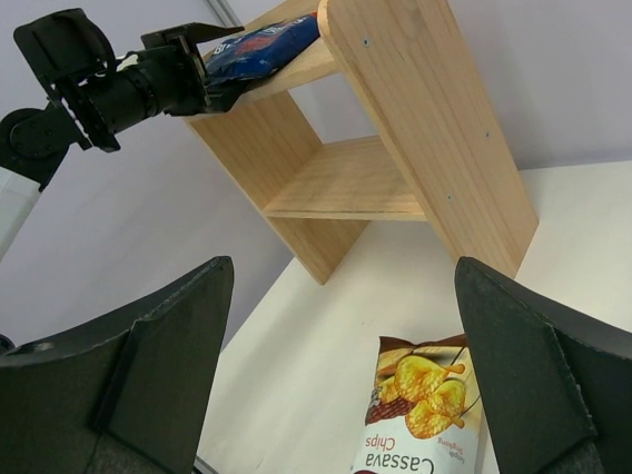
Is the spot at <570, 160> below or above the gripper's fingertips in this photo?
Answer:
The spot at <570, 160> appears above the gripper's fingertips in the photo.
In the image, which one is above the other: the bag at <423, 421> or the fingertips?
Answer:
The fingertips appear above the bag at <423, 421> in the image.
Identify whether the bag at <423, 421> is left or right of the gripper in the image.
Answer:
right
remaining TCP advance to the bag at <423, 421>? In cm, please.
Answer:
Around 5.0 centimetres forward.
